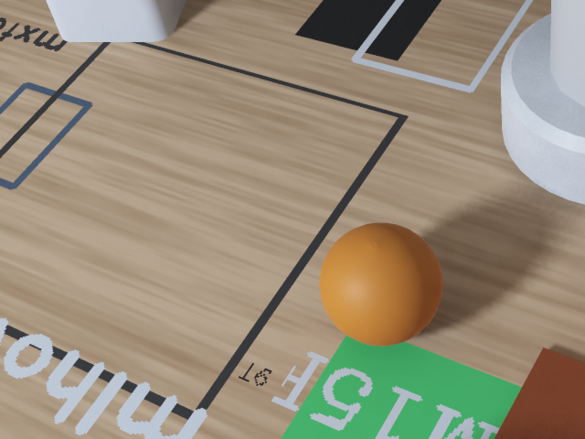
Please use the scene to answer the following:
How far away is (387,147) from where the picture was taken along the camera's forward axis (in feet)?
1.454

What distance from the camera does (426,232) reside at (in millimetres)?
410

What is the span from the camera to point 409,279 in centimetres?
35.1

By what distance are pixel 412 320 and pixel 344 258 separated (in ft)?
0.101

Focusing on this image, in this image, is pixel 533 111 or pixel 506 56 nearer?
pixel 533 111

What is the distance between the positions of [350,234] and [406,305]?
3.2 centimetres

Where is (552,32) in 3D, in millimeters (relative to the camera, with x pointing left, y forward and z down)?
(-95, 390, -68)

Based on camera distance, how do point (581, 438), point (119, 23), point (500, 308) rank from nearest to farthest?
1. point (581, 438)
2. point (500, 308)
3. point (119, 23)

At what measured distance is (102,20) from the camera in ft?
1.677

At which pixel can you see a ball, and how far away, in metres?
(380, 283), 0.349 metres

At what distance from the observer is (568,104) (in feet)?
1.290

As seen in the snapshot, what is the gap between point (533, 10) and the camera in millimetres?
484

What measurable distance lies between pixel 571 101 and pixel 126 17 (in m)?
0.221

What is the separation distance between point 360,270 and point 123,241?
12.3cm

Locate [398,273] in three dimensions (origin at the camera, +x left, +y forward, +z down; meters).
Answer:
(-0.035, 0.350, 0.018)

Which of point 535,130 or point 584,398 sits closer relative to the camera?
point 584,398

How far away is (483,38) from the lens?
47.7 cm

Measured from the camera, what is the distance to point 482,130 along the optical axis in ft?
1.445
